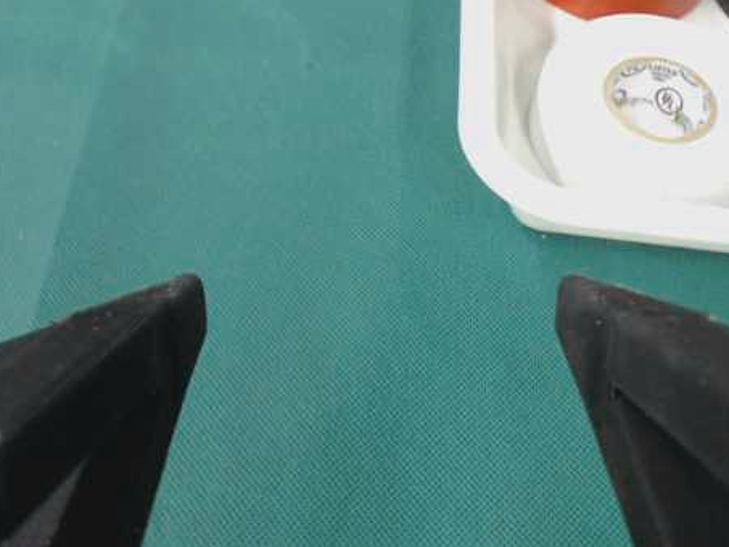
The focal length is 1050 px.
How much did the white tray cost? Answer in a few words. Can't tell from the photo
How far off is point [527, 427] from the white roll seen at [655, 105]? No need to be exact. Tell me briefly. Around 119 millimeters.
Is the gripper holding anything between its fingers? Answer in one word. No
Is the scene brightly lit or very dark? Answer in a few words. Brightly lit
